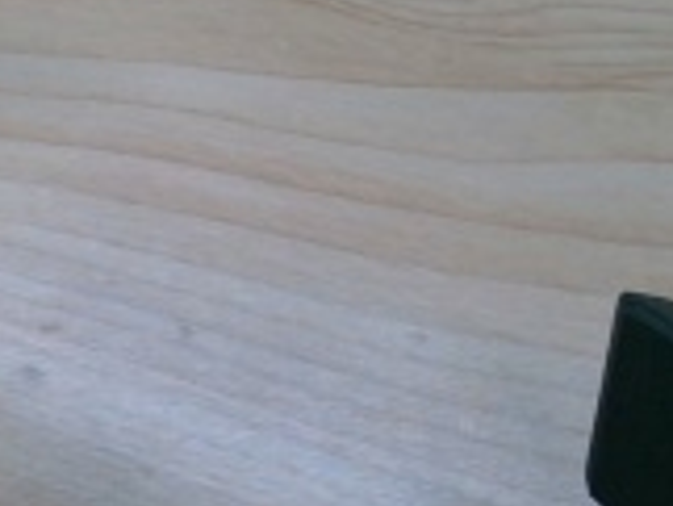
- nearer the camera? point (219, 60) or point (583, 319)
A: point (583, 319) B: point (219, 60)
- A: point (583, 319)
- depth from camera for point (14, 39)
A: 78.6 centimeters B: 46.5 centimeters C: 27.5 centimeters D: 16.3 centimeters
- D: 16.3 centimeters
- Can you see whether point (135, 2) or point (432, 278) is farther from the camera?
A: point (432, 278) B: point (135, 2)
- B: point (135, 2)
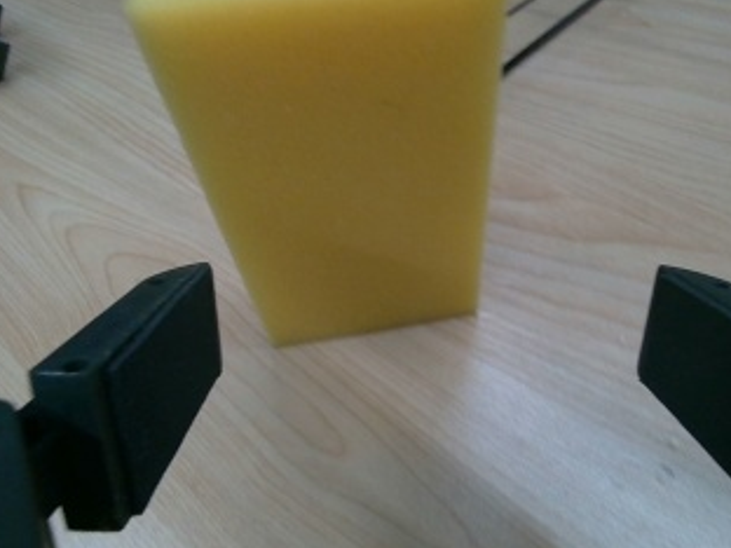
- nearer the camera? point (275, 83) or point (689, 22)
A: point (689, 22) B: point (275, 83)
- B: point (275, 83)
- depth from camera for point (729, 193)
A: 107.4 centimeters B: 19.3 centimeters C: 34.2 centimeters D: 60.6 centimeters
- B: 19.3 centimeters
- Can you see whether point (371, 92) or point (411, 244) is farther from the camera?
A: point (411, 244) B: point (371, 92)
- A: point (411, 244)
